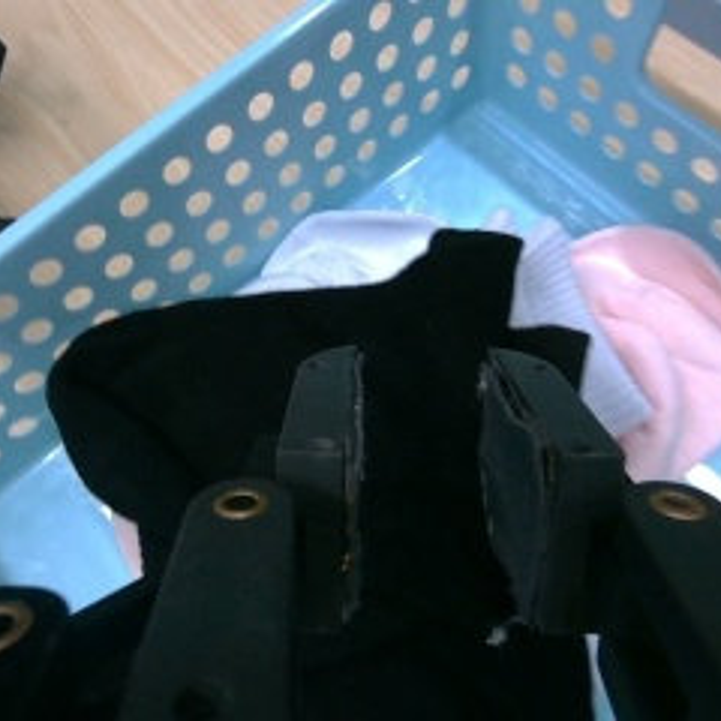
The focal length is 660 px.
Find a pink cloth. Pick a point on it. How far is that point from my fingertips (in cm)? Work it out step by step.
Where the fingertips would meet: pixel (417, 398), depth: about 11.2 cm
Pink cloth: pixel (692, 340), depth: about 19.9 cm
Forward = object depth - fingertip depth = 19.9 - 11.2 = 8.7 cm
Right of the fingertips: about 9.1 cm
Down from the fingertips: about -1.2 cm
Straight-line distance = sqrt(forward^2 + right^2 + down^2) = sqrt(8.7^2 + 9.1^2 + (-1.2)^2) = 12.6 cm
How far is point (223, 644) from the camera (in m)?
0.052
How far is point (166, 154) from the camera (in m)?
0.175
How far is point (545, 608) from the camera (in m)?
0.078
